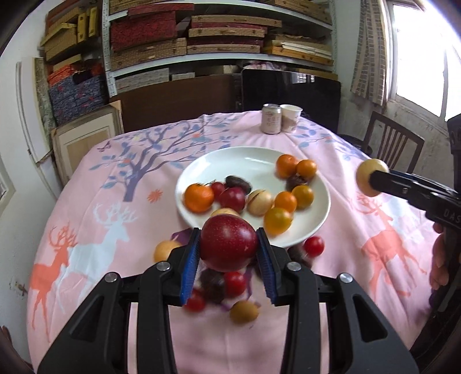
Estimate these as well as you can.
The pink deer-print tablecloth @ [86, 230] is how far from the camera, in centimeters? 24.0 cm
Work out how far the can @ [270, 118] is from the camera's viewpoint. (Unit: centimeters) 50.6 cm
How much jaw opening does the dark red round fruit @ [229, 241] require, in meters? 0.035 m
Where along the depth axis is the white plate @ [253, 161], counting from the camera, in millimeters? 381 mm
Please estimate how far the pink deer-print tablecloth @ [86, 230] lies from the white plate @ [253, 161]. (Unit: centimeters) 36.9 cm
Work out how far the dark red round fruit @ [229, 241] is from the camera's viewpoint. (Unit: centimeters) 9.9 cm
